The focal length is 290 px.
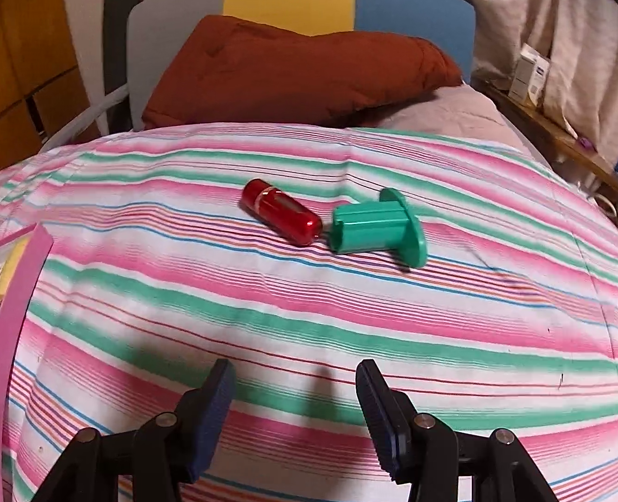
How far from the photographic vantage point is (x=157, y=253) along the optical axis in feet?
0.639

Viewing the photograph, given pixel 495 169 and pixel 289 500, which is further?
pixel 495 169

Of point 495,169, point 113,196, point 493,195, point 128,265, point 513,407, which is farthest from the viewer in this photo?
point 495,169

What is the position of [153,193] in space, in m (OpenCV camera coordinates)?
(-0.145, -0.059, 0.238)

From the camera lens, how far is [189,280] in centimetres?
18.2

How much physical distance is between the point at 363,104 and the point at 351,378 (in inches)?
16.00

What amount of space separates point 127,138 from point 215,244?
0.946ft

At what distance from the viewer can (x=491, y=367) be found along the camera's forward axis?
153 millimetres

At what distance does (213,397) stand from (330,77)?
0.442 meters

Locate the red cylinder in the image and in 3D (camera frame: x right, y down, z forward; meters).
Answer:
(281, 213), at (-0.019, -0.027, 0.205)

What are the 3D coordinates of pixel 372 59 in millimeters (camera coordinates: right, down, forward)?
(104, -312, 376)

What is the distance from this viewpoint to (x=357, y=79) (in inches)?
15.14

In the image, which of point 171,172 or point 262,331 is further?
point 171,172

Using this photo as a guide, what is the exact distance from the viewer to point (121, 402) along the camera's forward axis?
0.120m

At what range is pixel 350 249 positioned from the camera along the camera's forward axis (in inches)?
7.82

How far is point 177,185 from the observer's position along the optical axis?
0.252 metres

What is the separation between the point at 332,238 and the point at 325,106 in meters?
0.294

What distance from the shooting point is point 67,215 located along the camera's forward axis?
9.04 inches
